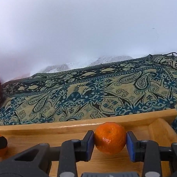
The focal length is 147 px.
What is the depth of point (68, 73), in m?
0.39
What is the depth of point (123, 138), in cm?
13.6
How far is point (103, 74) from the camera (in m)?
0.35
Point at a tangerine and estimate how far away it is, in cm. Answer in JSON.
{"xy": [110, 137], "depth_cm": 13.3}
